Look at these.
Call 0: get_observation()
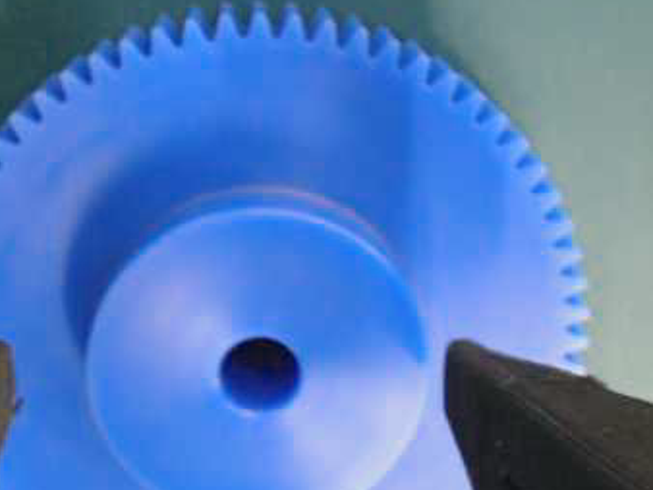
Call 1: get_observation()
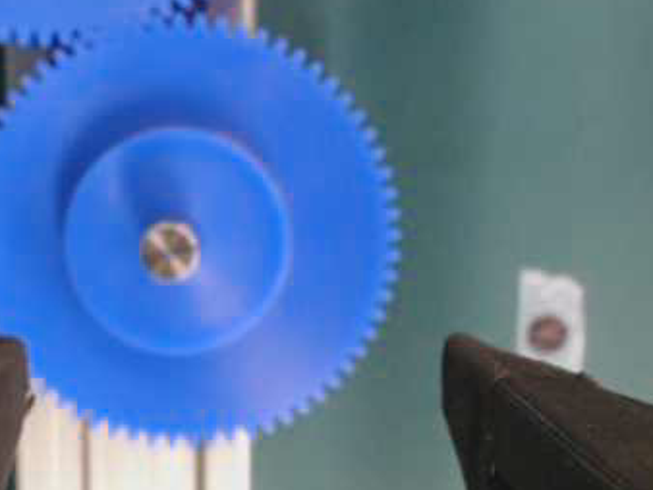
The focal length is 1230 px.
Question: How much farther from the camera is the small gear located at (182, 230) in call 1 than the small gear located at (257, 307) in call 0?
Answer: 7.9 centimeters

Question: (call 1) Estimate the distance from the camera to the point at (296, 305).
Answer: 28.6 centimeters

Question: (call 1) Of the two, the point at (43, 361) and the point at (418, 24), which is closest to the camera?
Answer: the point at (43, 361)

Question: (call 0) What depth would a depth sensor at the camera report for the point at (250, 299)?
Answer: 17.8 centimeters

